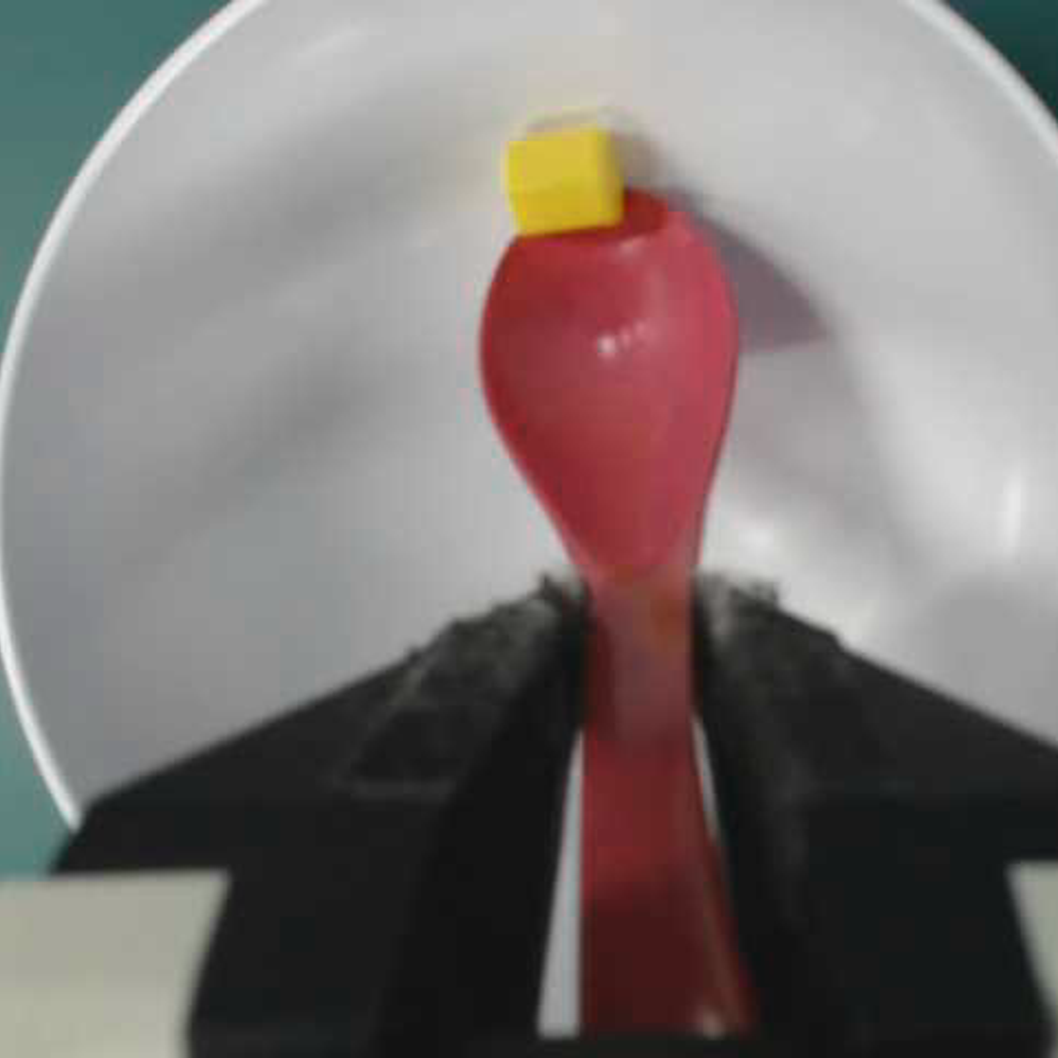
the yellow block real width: 1.5 cm
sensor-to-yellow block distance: 19.2 cm
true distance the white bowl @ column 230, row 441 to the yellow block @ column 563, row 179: 6.0 cm
